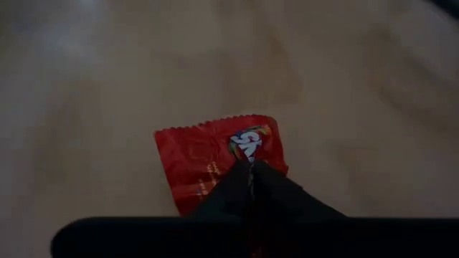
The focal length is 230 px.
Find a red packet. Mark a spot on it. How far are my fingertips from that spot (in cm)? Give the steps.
Where the fingertips would meet: pixel (252, 171), depth ≈ 11.0 cm
Red packet: pixel (201, 147), depth ≈ 11.7 cm
Forward = object depth − fingertip depth = 11.7 − 11.0 = 0.7 cm
Right of the fingertips ≈ -2.5 cm
Down from the fingertips ≈ -1.1 cm
Straight-line distance = √(forward² + right² + down²) = √(0.7² + (-2.5)² + (-1.1)²) = 2.8 cm
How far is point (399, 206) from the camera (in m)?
0.12
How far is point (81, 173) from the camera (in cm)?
14.0
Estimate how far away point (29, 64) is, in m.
0.21
